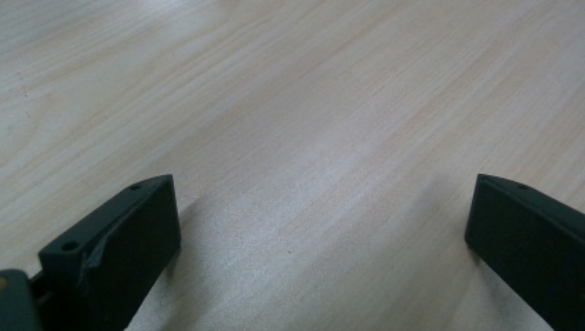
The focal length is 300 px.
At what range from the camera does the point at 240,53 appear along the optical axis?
0.454ft

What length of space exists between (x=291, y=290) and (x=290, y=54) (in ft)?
0.331

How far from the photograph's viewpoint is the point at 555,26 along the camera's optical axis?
0.482 ft

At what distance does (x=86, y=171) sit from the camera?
0.111 metres

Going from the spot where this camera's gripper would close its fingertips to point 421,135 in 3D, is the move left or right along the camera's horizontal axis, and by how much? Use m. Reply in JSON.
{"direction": "right", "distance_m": 0.041}

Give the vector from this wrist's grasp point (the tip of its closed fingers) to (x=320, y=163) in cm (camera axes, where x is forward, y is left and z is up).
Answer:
(-0.1, -0.1, 0.8)

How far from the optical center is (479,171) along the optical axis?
0.111 meters

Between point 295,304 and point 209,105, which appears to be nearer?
point 295,304

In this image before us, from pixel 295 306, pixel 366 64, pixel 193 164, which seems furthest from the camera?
pixel 366 64

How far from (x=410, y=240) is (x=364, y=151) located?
3.6 cm

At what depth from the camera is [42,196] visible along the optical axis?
10.7 centimetres

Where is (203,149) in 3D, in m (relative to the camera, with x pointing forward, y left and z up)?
(0.115, 0.034, 0.006)

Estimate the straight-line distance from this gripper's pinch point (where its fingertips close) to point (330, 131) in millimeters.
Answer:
22

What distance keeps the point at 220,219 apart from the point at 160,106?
0.057 metres

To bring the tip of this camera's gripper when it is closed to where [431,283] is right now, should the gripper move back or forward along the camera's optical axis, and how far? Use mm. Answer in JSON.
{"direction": "back", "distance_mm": 20}

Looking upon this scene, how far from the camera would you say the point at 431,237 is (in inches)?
3.94

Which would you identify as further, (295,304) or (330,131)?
(330,131)

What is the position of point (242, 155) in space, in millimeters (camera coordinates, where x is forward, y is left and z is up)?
(114, 19, 4)

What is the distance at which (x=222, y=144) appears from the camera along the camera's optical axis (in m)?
0.116

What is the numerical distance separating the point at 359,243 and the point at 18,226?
0.116m

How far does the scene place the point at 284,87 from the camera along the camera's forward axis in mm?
129

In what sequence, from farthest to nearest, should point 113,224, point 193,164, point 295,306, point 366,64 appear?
1. point 366,64
2. point 193,164
3. point 295,306
4. point 113,224

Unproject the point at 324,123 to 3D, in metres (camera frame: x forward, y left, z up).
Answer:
(0.121, -0.013, 0.017)

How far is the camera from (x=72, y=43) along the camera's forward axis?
14.1 centimetres

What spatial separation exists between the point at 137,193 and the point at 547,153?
14.2 centimetres

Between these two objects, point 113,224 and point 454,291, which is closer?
point 113,224

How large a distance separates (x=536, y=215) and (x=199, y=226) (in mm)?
94
